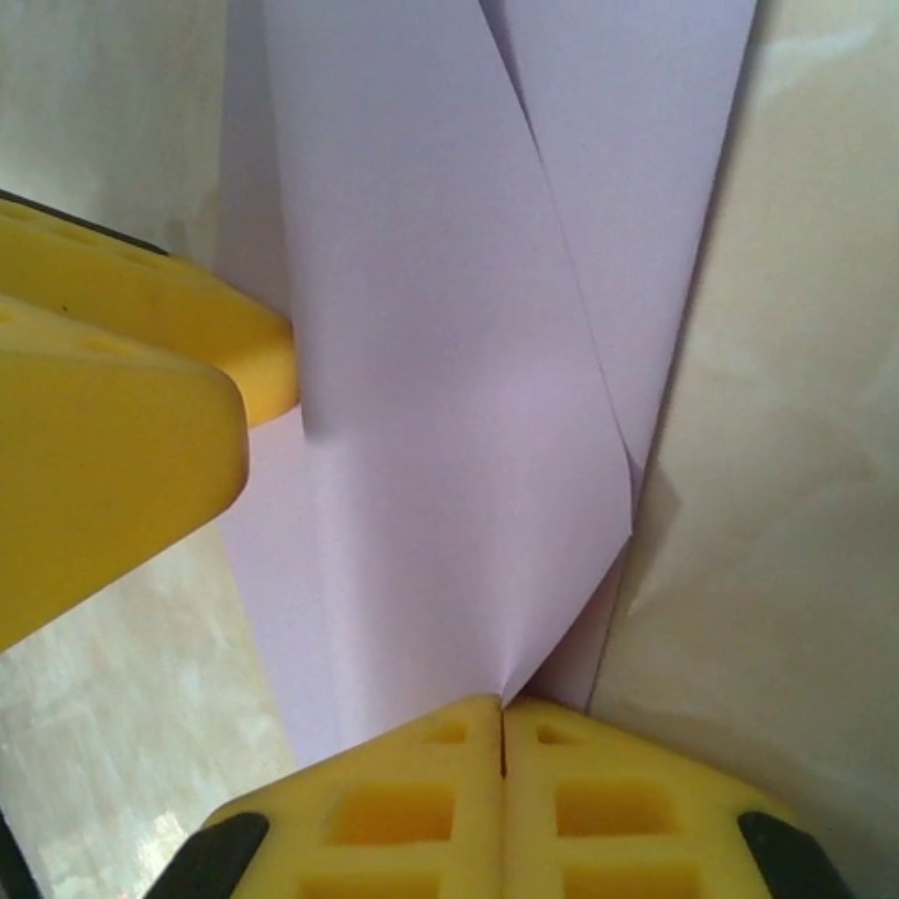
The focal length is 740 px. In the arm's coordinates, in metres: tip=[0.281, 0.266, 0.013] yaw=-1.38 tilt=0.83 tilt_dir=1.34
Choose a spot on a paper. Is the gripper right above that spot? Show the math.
Paper: at (497, 182)
Going straight down, the gripper lands at: (518, 726)
Gap right in the picture ≈ 0.000 m
Gap up in the picture ≈ 0.067 m
Picture right, in the arm's axes = (cos(yaw), sin(yaw)) = (cos(-1.38), sin(-1.38)) = (0.190, -0.982)
Picture up, in the arm's axes = (-sin(yaw), cos(yaw)) = (0.982, 0.190)
Move = gap right · picture right + gap up · picture up = 0.000 · (0.190, -0.982) + 0.067 · (0.982, 0.190) = (0.066, 0.013) m
Goal = tip + move = (0.281, 0.266) + (0.066, 0.013) = (0.347, 0.279) m
Length of the move = √(0.066² + 0.013²) = 0.067 m
Lined up (within 0.02 m)? 0.067 ≥ 0.02, so no
